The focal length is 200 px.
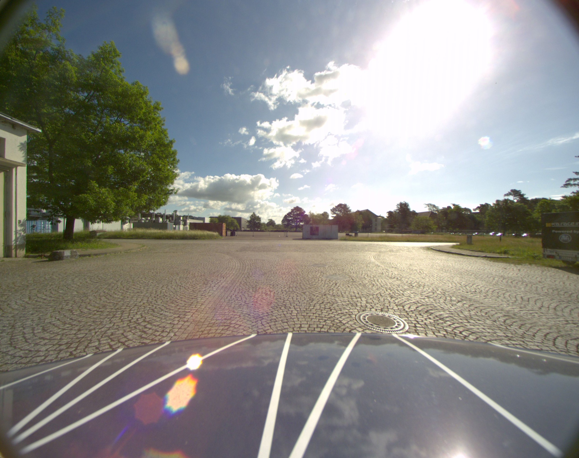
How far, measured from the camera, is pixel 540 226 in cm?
918

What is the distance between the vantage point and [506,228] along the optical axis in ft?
191

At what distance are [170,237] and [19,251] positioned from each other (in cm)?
2260

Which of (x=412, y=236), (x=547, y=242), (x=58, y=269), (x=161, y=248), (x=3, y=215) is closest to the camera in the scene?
(x=58, y=269)

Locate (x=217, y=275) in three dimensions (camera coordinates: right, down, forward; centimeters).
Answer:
(-261, 157, 727)

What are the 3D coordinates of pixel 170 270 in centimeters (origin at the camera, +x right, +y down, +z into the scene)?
(-469, 151, 791)

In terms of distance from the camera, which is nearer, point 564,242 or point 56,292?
point 56,292

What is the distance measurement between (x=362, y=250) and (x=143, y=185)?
58.4 feet

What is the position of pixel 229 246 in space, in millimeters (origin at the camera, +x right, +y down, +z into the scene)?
(-5596, 1378, 18450)

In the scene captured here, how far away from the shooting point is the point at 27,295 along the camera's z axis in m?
4.60

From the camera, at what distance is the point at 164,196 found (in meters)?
16.9

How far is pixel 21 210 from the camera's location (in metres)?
8.68

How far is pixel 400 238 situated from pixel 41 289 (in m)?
38.1

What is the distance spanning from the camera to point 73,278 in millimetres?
6114

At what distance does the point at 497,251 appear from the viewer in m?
13.1

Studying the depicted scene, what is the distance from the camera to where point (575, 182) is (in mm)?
57022

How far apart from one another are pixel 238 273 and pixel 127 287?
3.27 m

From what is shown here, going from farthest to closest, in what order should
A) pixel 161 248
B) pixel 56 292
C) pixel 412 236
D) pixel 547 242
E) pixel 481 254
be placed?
1. pixel 412 236
2. pixel 161 248
3. pixel 481 254
4. pixel 547 242
5. pixel 56 292

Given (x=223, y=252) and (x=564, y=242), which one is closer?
(x=564, y=242)

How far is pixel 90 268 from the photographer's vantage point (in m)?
7.72

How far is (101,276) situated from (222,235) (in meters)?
32.0

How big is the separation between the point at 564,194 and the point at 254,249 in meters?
73.9
